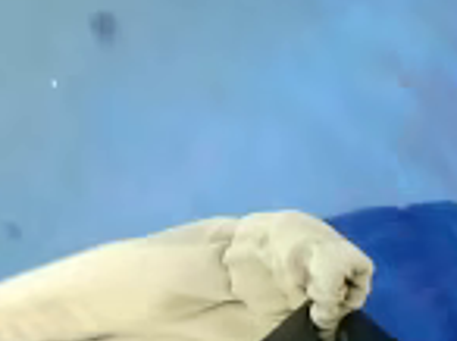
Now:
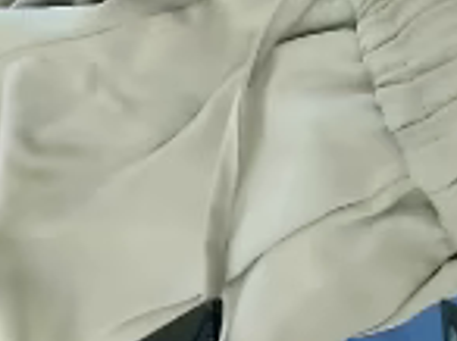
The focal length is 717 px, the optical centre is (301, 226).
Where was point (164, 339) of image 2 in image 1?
on the gripper
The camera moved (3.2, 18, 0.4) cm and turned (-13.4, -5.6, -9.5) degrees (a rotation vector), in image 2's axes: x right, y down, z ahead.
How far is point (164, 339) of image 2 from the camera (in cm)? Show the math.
Match in image 1: it moves with the camera, so can't triangulate
Depth by eye ~ 14.1 cm
